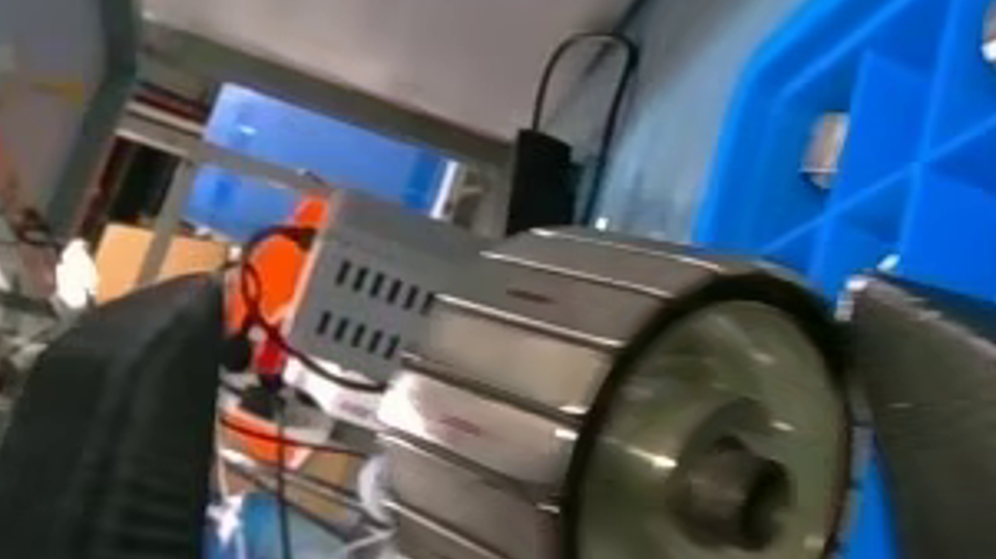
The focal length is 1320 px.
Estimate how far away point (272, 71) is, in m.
1.27
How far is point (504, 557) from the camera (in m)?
0.10
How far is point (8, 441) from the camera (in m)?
0.08
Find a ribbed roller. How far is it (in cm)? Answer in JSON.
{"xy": [630, 454], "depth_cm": 9.8}
